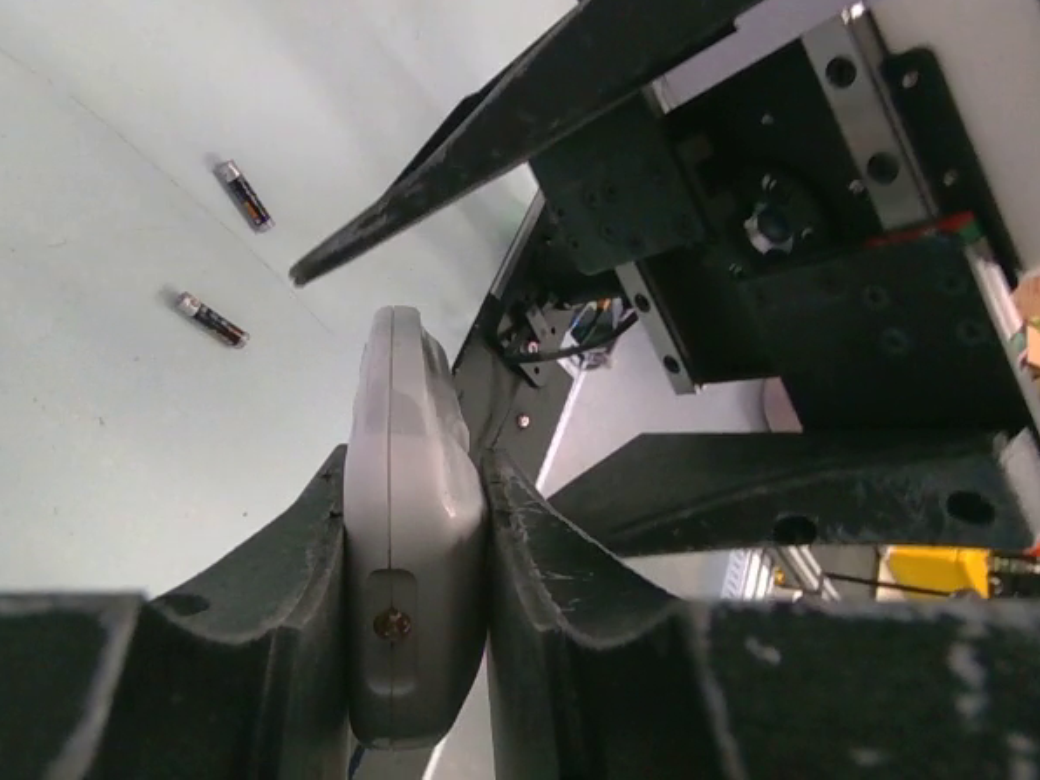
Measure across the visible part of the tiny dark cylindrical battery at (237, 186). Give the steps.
True size ~ 4.3 cm
Edge pixels: (222, 162), (266, 229)
Apparent size = sqrt((266 - 222)**2 + (229 - 162)**2) = 80 px
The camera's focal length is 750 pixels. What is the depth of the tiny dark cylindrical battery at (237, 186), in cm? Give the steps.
Depth = focal length * true size / apparent size = 750 * 4.3 / 80 = 40.3 cm
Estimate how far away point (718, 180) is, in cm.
17.9
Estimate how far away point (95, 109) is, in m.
0.366
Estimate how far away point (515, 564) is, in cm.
8.7
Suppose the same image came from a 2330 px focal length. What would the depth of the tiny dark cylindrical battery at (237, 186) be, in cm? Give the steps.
Depth = focal length * true size / apparent size = 2330 * 4.3 / 80 = 125.2 cm
